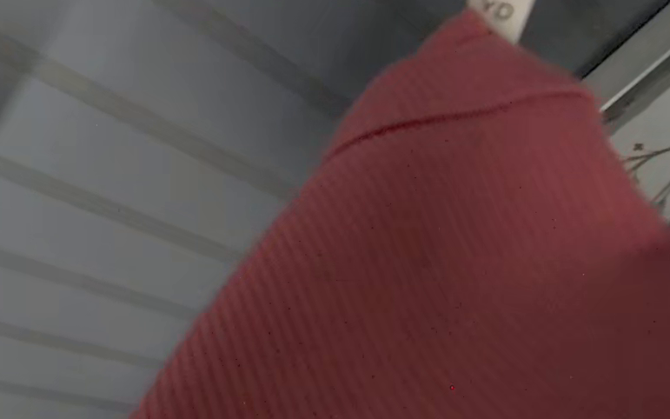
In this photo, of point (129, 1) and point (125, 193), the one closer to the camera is point (129, 1).
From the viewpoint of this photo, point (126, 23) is 233 mm away.
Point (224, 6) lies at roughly 248 mm from the camera.
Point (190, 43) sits 253 mm from the camera.
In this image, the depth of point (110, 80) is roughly 247 mm.
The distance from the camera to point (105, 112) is 256 mm.
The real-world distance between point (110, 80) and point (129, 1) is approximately 37 mm.
